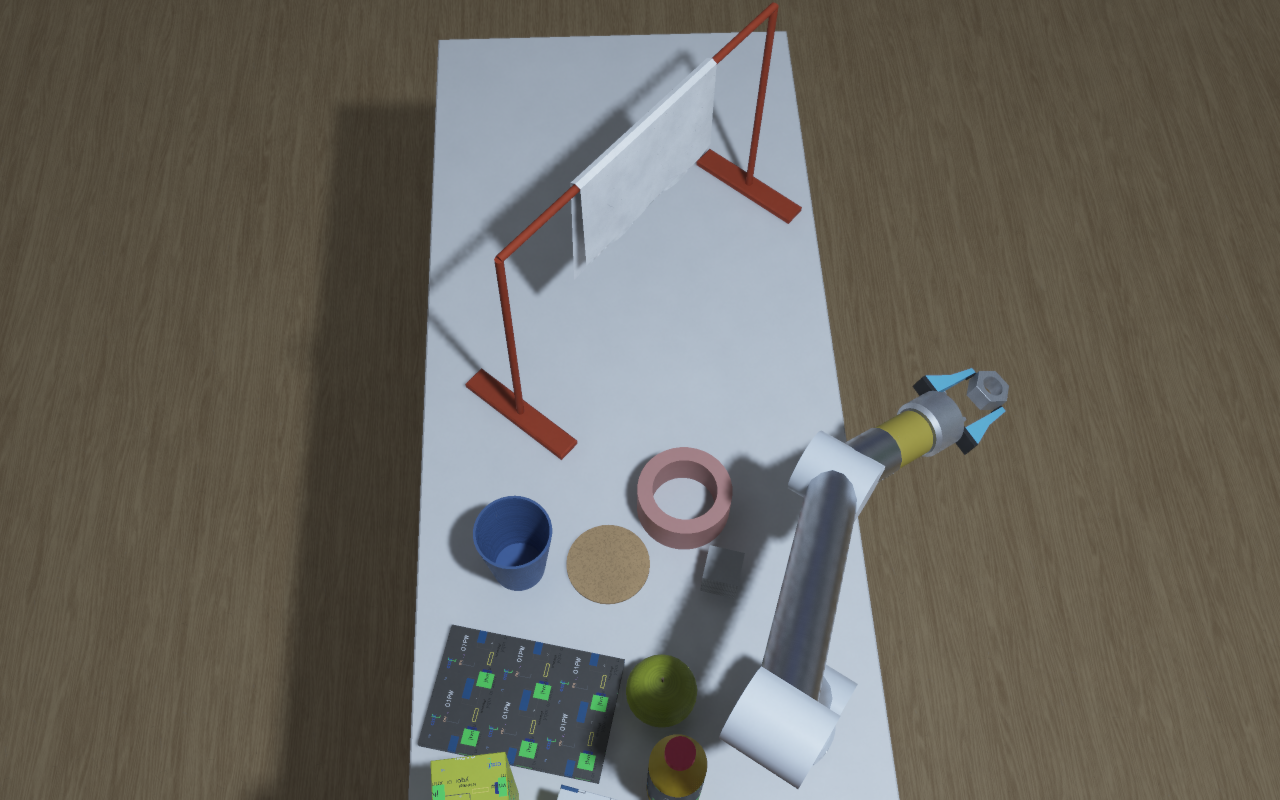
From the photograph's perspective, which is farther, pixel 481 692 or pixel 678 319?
pixel 678 319

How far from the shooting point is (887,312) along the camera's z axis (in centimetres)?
275.8

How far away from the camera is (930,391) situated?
1.328 m

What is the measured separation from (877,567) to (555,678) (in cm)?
123.0

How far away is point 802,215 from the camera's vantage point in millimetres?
1700

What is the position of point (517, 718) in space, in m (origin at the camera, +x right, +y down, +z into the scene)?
(-0.133, 0.347, 1.349)

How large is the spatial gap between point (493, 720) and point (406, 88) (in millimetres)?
2085

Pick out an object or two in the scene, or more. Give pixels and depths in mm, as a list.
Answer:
- nut (983, 395): 1359 mm
- bottle (676, 769): 1184 mm

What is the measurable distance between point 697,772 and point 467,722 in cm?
28.0

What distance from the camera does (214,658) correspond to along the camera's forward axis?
235.2 centimetres

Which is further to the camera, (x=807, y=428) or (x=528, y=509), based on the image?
(x=807, y=428)

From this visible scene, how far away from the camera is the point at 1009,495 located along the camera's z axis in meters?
2.544

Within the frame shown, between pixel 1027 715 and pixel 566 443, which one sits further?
pixel 1027 715

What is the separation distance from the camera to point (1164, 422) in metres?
2.633

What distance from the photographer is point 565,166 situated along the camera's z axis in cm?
173.5

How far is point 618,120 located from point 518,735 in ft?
2.907

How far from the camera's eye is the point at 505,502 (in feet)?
4.526

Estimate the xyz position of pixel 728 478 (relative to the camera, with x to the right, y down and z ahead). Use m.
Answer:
(0.104, 0.092, 1.451)
